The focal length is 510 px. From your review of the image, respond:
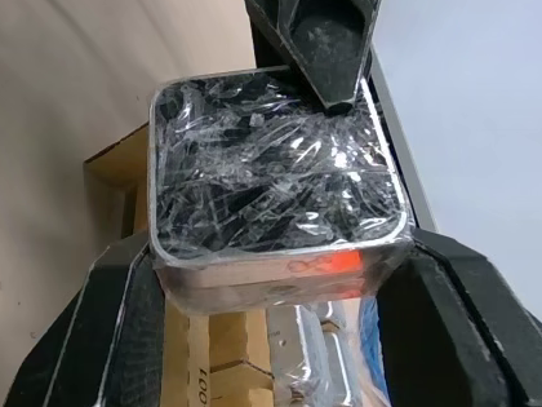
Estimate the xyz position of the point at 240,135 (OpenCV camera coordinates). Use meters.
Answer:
(-0.006, -0.012, 0.092)

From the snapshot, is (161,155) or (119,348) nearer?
(119,348)

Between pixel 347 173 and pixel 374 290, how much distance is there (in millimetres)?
23

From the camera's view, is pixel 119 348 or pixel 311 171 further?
pixel 311 171

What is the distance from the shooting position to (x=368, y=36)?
3.68 inches

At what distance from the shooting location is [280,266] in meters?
0.08

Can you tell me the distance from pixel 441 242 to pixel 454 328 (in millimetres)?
22

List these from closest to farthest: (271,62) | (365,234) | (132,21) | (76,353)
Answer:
(76,353)
(365,234)
(271,62)
(132,21)

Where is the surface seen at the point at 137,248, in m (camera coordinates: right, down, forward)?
(-0.023, 0.008, 0.087)

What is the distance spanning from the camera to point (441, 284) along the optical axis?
7.5cm

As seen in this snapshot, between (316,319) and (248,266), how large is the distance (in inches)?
7.01

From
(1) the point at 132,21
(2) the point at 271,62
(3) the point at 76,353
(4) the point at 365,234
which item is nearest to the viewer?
(3) the point at 76,353

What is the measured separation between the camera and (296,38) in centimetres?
9.3

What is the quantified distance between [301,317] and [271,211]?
16.3 cm

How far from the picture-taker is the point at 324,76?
0.09m

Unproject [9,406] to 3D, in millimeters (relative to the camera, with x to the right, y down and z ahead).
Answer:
(-31, 24, 58)

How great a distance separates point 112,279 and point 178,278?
0.01 meters

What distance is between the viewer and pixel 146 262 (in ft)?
0.27

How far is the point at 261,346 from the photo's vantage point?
20.8 centimetres

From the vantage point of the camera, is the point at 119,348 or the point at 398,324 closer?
the point at 119,348

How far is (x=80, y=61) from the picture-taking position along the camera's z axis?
0.23m

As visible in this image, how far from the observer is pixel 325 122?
0.09 m
